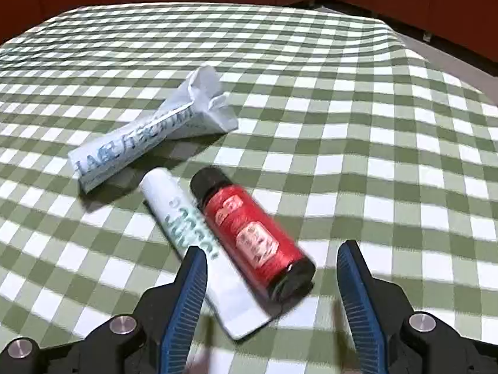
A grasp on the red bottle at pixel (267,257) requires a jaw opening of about 23 mm.
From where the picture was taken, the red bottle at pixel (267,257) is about 132 mm away.
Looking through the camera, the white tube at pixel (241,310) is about 137 mm away.
